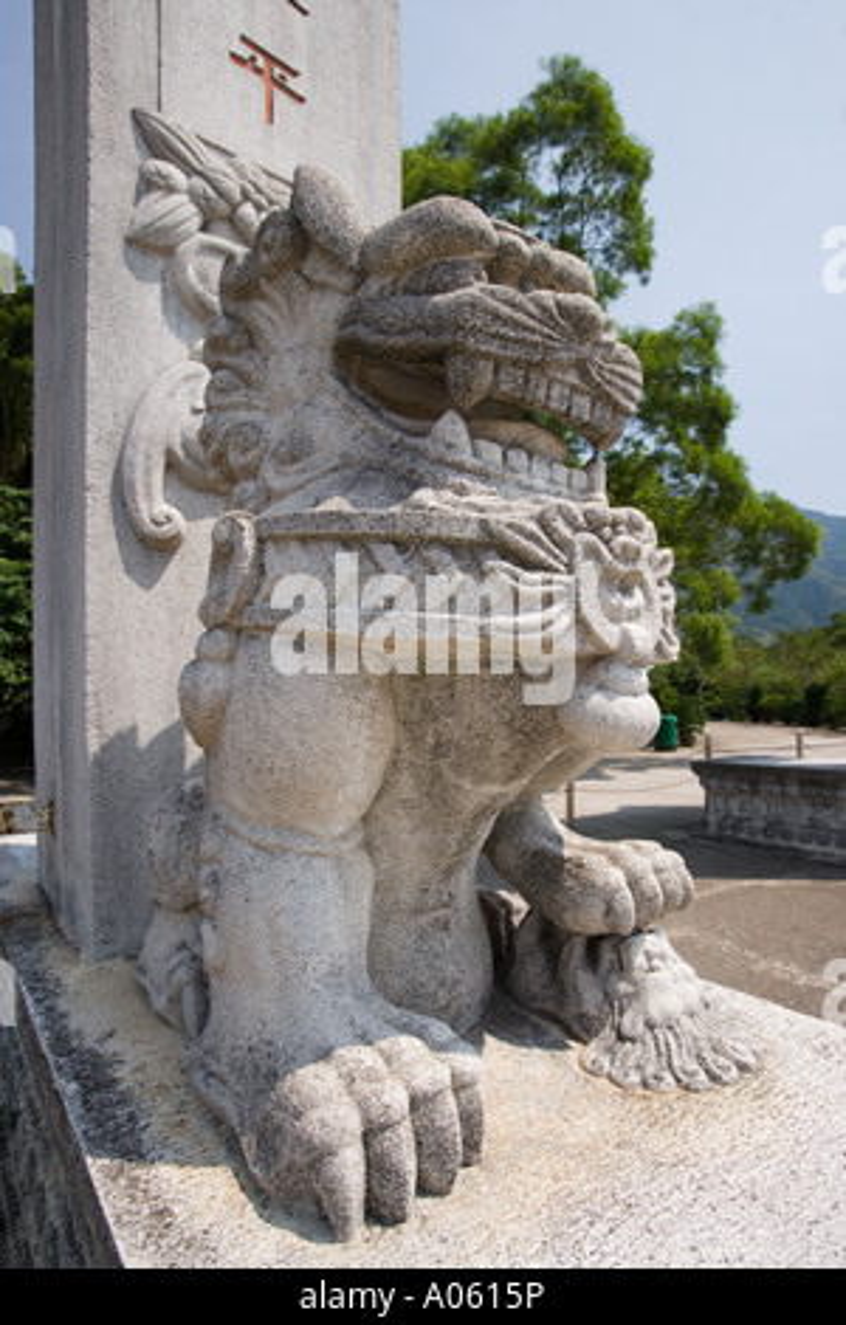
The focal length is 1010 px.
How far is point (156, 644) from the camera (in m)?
1.656
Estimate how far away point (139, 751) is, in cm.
163.7
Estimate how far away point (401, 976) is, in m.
1.186
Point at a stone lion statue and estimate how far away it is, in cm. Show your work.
Pixel: (410, 709)
Endpoints: (401, 1216), (418, 210)
Apparent size = sqrt((418 - 401)^2 + (1216 - 210)^2) = 1006 px
Actual size: about 110.0 cm
Distance from the camera = focal length * actual size / apparent size = 1010 * 110.0 / 1006 = 110.4 cm
